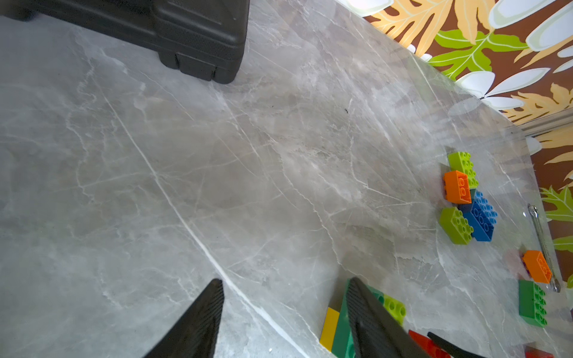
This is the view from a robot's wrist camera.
The green brick at (458, 230): how wide, in inches?
The green brick at (458, 230) measures 1.5in across.

Next, the distance between the yellow brick at (331, 321) and the green brick at (458, 230). Report lengths in inches.
Going straight from the yellow brick at (331, 321) to the green brick at (458, 230) covers 10.1in.

How far away from the viewer does the green brick at (458, 230) sit, in inches?
Seen from the camera, the green brick at (458, 230) lies at a depth of 12.3in.

